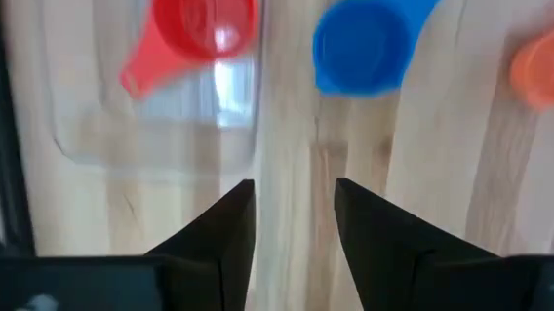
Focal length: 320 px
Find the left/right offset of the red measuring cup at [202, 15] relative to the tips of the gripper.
6.9 centimetres left.

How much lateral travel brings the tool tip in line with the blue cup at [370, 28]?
7.9 centimetres right.

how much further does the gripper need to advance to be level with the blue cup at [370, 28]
18.9 centimetres.

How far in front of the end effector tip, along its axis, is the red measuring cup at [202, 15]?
21.6 centimetres.

